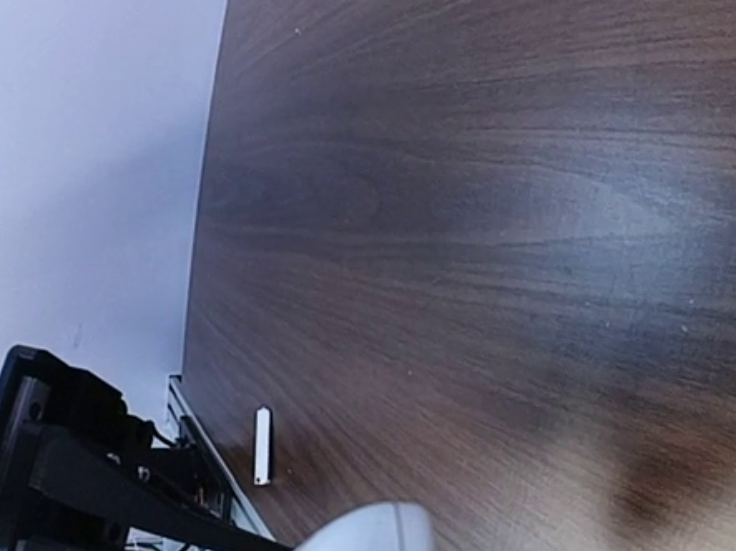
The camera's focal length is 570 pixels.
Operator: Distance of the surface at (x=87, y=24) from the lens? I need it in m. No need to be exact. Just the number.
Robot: 0.64
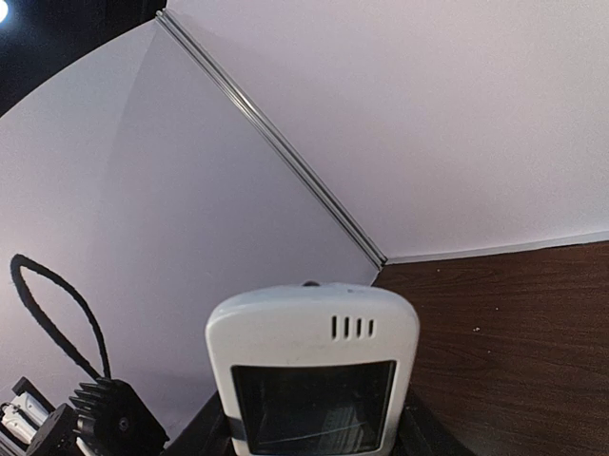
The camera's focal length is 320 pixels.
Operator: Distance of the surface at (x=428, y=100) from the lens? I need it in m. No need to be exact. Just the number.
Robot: 0.49
